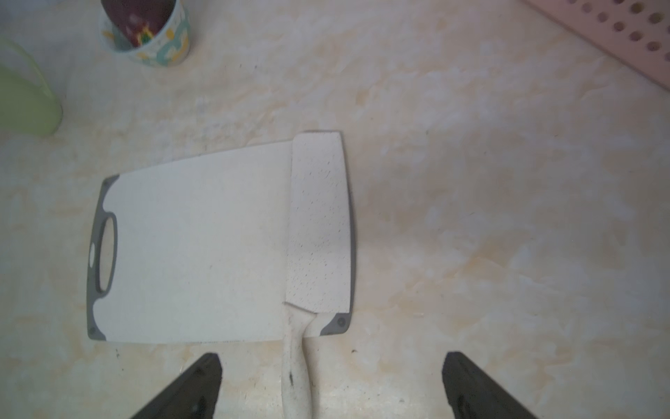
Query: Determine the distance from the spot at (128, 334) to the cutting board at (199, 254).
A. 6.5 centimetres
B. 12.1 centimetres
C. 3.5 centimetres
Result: B. 12.1 centimetres
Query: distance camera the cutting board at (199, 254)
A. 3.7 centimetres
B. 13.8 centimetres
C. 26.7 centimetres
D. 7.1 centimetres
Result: C. 26.7 centimetres
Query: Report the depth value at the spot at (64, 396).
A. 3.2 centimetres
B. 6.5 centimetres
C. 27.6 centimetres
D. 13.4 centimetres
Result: C. 27.6 centimetres
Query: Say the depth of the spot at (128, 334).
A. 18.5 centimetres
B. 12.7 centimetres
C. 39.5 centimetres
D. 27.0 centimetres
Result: D. 27.0 centimetres
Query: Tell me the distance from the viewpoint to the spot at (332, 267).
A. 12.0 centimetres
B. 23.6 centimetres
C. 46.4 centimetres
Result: B. 23.6 centimetres
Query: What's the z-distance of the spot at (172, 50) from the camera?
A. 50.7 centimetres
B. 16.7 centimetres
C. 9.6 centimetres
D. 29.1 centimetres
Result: D. 29.1 centimetres
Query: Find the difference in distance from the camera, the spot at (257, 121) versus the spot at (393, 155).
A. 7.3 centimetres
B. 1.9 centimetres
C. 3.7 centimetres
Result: C. 3.7 centimetres
